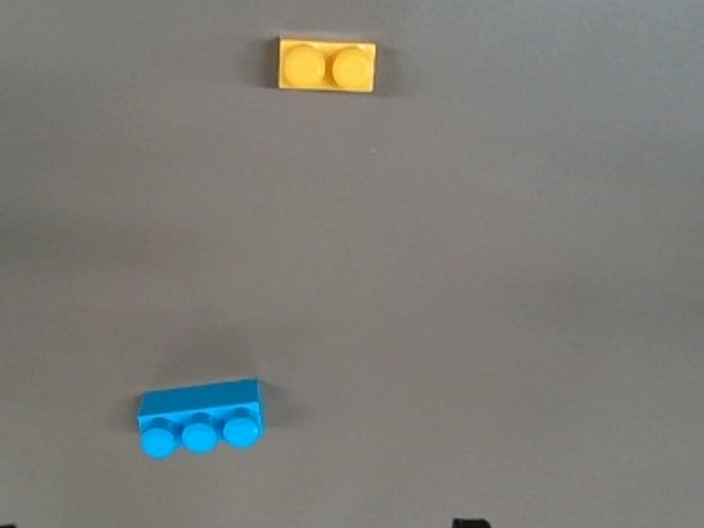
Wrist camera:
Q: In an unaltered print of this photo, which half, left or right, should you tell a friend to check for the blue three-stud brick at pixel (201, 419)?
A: Left
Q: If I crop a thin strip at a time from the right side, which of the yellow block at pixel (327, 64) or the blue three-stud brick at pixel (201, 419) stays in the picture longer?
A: The blue three-stud brick
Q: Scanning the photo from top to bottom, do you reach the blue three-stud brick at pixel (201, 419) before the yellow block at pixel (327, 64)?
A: No
